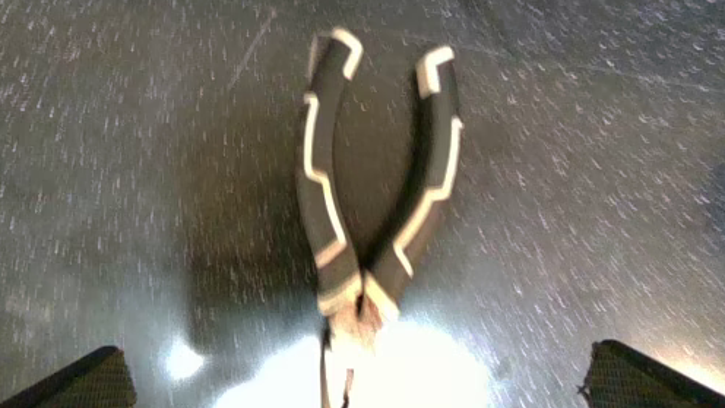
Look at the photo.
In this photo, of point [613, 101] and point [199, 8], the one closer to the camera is point [199, 8].
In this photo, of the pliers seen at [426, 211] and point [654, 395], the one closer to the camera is point [654, 395].
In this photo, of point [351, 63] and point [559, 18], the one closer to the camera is point [351, 63].
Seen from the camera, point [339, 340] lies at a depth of 0.16 m.
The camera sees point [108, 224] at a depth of 0.16 m.
